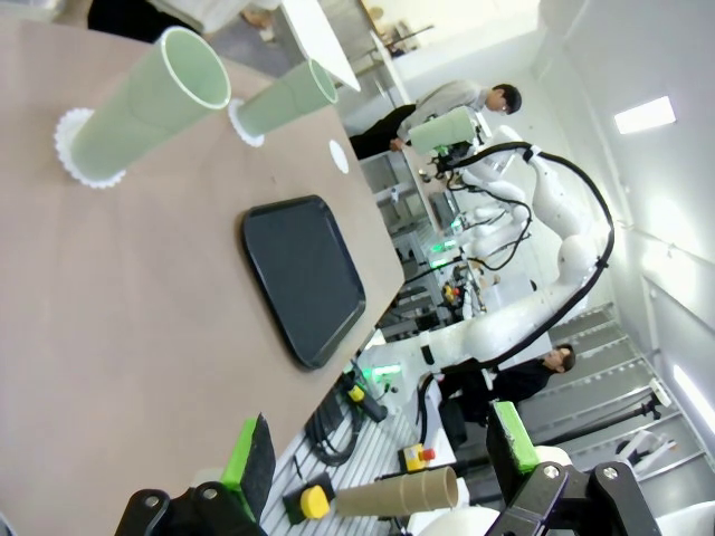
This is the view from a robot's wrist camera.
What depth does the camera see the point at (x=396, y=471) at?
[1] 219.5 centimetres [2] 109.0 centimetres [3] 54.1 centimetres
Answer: [2] 109.0 centimetres
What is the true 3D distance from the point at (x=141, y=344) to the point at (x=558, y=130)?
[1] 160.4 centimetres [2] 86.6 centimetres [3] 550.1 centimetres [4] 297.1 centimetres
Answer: [3] 550.1 centimetres
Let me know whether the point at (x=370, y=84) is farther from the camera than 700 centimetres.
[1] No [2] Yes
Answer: [1] No
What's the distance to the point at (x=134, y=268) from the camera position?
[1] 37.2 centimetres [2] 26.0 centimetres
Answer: [1] 37.2 centimetres
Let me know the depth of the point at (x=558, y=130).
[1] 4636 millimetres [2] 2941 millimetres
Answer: [1] 4636 millimetres
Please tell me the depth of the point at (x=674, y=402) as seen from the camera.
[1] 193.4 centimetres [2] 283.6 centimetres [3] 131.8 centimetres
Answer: [2] 283.6 centimetres
